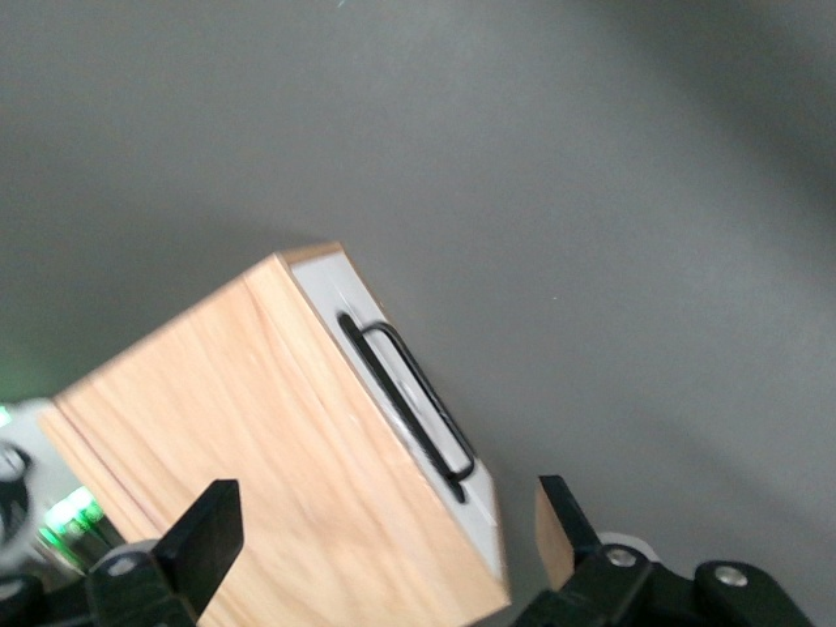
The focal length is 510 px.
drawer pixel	(405, 393)
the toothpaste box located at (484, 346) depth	Can't see any toothpaste box
